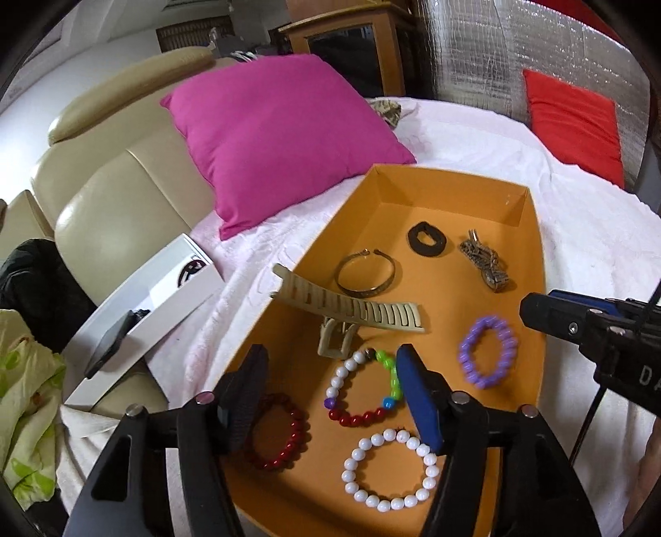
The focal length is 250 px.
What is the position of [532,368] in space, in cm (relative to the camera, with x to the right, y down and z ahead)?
(13.0, 5.5, 11.7)

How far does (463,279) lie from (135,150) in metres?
0.58

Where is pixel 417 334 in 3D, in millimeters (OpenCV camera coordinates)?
(74, 43, 201)

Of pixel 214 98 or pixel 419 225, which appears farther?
pixel 214 98

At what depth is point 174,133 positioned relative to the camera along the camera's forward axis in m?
0.36

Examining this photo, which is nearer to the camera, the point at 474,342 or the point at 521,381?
the point at 521,381

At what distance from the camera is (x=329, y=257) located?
24.9 centimetres

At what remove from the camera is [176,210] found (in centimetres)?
37.2

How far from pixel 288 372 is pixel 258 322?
0.06 meters

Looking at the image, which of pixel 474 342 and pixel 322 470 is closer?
pixel 322 470

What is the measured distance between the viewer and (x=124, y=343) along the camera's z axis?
8.94 inches

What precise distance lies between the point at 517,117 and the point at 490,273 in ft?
3.06

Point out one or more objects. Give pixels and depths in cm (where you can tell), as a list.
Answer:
- black scrunchie [428, 238]: 26.8 cm
- red pillow [578, 124]
- white bead bracelet [388, 471]
- orange tray [455, 182]: 25.8 cm
- red bead bracelet [285, 434]
- metal bangle [366, 279]

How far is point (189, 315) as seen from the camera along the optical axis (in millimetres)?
293

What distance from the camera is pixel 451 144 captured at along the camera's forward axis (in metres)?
0.46

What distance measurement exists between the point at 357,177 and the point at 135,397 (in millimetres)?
490

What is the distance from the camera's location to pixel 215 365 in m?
0.24

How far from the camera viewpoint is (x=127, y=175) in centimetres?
31.9
